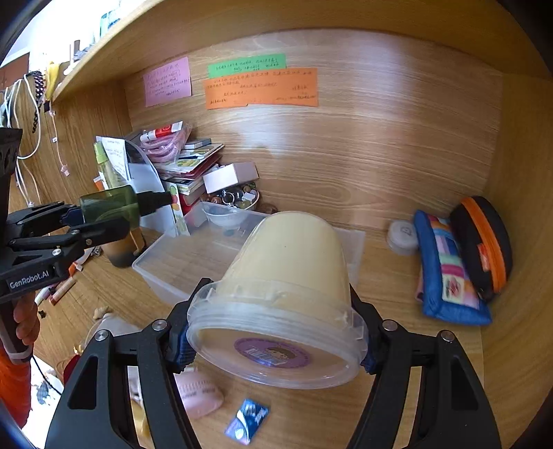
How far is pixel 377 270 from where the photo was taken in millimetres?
296

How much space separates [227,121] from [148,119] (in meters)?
0.231

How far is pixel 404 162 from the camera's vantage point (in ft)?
0.924

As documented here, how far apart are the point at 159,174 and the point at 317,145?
10.83 inches

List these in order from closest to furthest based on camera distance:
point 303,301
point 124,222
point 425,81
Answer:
point 303,301
point 124,222
point 425,81

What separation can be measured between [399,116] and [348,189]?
0.512 feet

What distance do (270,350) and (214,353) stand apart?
0.028 m

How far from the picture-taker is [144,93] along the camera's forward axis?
14.07 inches

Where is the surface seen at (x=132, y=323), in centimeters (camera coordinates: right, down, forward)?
(-20.2, 13.6, 23.9)

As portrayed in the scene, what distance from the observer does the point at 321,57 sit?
0.232 meters

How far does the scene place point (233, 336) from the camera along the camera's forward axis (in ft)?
0.221

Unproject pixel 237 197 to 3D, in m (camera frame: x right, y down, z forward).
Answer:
(-0.062, -0.056, 0.369)

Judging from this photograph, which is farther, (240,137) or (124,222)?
(240,137)

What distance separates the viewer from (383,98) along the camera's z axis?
238 mm

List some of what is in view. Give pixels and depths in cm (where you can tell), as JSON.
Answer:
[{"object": "wood-grain counter", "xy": [408, 300], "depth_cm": 24.5}, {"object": "cream-filled clear plastic tub", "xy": [286, 286]}]

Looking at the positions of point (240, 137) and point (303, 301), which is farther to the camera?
point (240, 137)

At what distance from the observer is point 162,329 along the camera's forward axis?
0.069 meters

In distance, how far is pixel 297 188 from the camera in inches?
15.17
